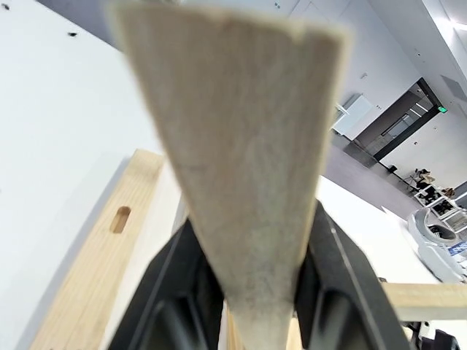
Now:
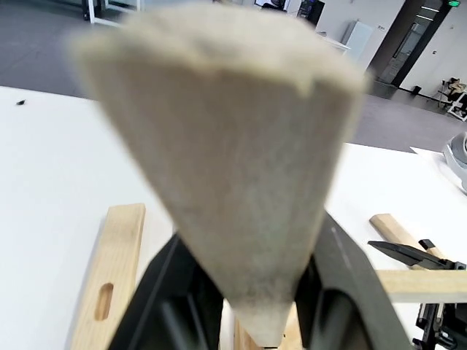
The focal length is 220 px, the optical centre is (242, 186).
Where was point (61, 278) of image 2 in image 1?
[85, 187]
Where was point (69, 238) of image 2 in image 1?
[98, 158]
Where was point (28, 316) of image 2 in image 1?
[47, 206]
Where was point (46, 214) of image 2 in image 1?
[80, 132]
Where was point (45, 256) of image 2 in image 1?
[74, 164]
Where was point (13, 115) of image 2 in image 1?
[66, 41]
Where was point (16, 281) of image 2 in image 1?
[42, 173]
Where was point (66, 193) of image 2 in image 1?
[101, 123]
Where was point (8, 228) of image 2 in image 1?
[44, 128]
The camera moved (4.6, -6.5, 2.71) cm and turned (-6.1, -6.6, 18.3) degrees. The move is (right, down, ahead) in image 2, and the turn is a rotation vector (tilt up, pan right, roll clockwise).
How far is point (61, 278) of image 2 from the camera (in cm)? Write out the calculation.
Same point in image 1: (85, 187)
Lens distortion: small
Without the rotation = (85, 187) rotated by (6.1, 6.6, -18.3) degrees = (125, 206)
Disparity in y = 206 - 278 = -72 px
Pixels from centre = 206 - 186 = 20 px
Depth = (focal length * move down - pixels from centre * move ahead) / disparity = (220 * (-6.5) - 20 * 2.71) / (-72) = (-1430 - 54.2) / (-72) = -1484.2 / (-72) = 20.6 cm
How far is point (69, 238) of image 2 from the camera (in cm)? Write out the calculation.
Same point in image 1: (98, 158)
Lens distortion: small
Without the rotation = (98, 158) rotated by (6.1, 6.6, -18.3) degrees = (126, 177)
Disparity in y = 177 - 238 = -61 px
Pixels from centre = 177 - 186 = -9 px
Depth = (focal length * move down - pixels from centre * move ahead) / disparity = (220 * (-6.5) - (-9) * 2.71) / (-61) = (-1430 - (-24.39)) / (-61) = -1405.61 / (-61) = 23.0 cm
